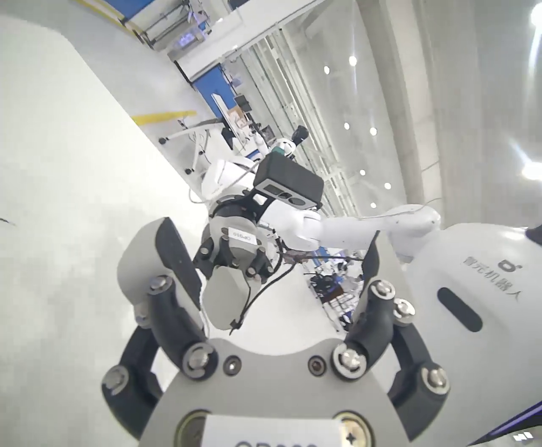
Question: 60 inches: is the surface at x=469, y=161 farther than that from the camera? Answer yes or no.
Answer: Yes

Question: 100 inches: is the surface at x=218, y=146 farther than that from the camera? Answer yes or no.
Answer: Yes

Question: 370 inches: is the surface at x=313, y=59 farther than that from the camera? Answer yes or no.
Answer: No

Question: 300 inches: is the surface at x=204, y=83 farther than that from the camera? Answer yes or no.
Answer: No

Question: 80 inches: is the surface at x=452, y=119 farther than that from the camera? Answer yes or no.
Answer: Yes

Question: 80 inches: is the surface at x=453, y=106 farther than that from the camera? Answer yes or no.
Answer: Yes

